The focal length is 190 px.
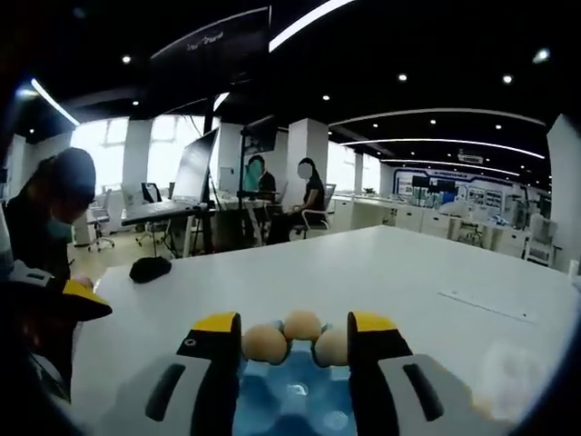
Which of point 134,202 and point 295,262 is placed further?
point 134,202

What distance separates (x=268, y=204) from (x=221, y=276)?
2.13 m

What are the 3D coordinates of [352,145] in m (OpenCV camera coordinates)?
(1.928, -2.604, 5.694)

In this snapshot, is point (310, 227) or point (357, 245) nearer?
point (357, 245)

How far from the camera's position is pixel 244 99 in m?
3.42

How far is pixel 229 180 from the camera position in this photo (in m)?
4.27

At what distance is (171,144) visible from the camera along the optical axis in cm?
352.5

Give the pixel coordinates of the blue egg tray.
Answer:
(295, 400)

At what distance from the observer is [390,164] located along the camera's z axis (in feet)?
19.52

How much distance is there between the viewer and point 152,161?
336.2 centimetres

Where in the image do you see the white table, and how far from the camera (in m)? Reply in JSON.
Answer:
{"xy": [381, 272], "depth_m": 0.406}

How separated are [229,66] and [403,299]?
2.555ft

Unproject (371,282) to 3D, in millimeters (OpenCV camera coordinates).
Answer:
(161, 119, 361)

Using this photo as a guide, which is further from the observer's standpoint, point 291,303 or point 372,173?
point 372,173

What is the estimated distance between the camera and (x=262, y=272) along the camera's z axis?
0.41 meters

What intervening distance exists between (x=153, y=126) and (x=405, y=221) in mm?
5394

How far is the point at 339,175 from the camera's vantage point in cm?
588.5

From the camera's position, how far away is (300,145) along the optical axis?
4334 mm

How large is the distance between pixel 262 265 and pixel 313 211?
6.007ft
